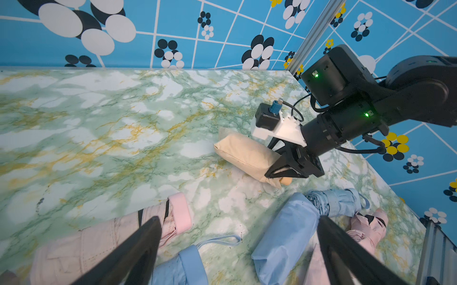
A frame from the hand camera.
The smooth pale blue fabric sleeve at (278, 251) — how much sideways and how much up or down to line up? Just 0.065 meters right and 0.176 meters down.
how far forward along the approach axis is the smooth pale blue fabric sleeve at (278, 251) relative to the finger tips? The smooth pale blue fabric sleeve at (278, 251): 0.081 meters.
